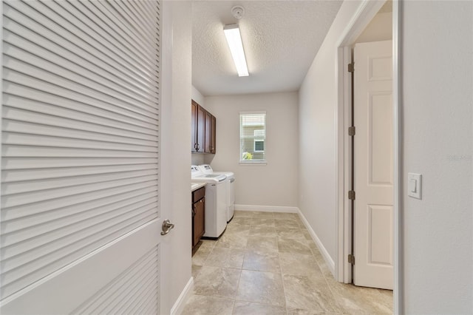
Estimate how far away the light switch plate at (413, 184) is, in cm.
89.4
